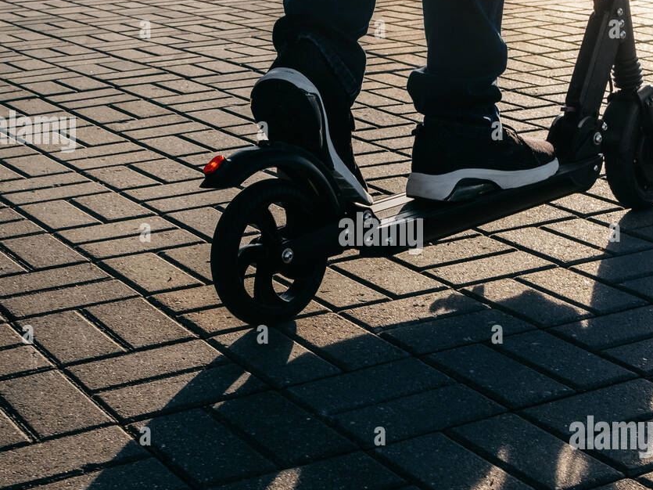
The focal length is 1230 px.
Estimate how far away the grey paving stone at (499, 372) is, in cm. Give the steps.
Opposite edges: (432, 356), (566, 391)
Real size ≈ 29.7 cm
Size in pixels = √((566 − 432)² + (391 − 356)²) = 138 px
Depth = focal length × real size / size in pixels = 1230 × 29.7 / 138 = 264.7 cm
